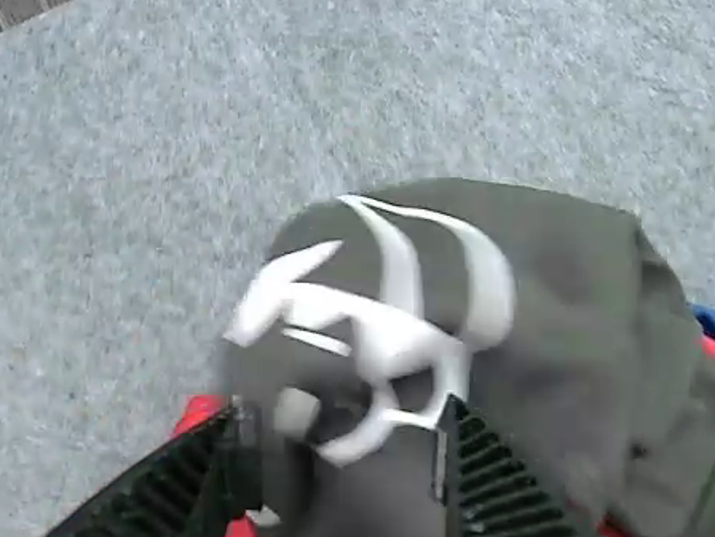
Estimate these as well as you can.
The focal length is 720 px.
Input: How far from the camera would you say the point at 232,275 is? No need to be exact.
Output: about 29 centimetres
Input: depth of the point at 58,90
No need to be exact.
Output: about 30 centimetres
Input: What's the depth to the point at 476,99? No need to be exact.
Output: about 32 centimetres
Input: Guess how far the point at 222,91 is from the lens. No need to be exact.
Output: about 31 centimetres
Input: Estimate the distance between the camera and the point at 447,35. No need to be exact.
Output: about 32 centimetres
